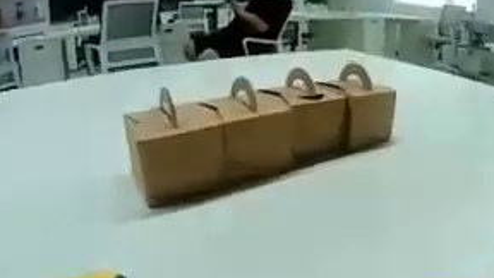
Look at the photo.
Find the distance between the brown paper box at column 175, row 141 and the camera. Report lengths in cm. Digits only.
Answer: 37.3
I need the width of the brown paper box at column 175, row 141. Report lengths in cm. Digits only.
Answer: 10.1
